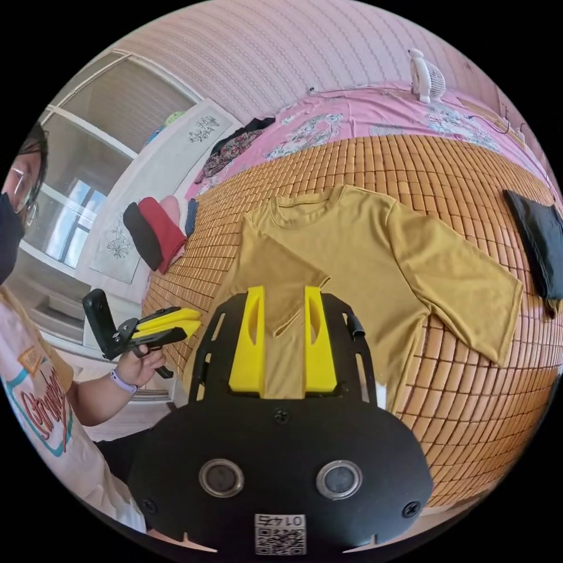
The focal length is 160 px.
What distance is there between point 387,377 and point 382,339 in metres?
0.057

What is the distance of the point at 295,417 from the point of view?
0.142 ft

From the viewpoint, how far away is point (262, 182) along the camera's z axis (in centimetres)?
52.8

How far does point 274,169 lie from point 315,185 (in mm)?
253

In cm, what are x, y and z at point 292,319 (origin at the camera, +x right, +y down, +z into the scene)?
(1.8, 6.1, 29.3)

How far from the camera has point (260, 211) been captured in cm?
46.0

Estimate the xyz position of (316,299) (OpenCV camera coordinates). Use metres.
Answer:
(0.021, 0.009, 0.101)

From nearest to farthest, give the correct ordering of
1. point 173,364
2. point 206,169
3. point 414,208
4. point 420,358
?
1. point 420,358
2. point 414,208
3. point 173,364
4. point 206,169

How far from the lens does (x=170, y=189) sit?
3.293ft

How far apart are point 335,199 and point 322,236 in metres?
0.097

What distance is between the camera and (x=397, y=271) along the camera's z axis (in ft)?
0.728

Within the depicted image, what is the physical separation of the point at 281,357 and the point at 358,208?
0.326 metres

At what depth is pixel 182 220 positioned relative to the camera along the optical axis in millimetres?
683

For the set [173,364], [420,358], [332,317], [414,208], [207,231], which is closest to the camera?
[332,317]

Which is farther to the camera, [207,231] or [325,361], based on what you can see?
[207,231]

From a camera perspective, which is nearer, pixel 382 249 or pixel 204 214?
pixel 382 249

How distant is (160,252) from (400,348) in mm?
917

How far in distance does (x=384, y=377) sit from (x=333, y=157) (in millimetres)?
540

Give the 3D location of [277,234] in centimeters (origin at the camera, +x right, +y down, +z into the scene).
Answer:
(-1.3, -12.5, 38.9)

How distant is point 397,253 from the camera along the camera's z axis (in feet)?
0.753

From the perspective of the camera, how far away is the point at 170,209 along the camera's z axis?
0.646 metres

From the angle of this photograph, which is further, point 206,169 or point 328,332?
point 206,169

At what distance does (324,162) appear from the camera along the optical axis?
39.2 cm
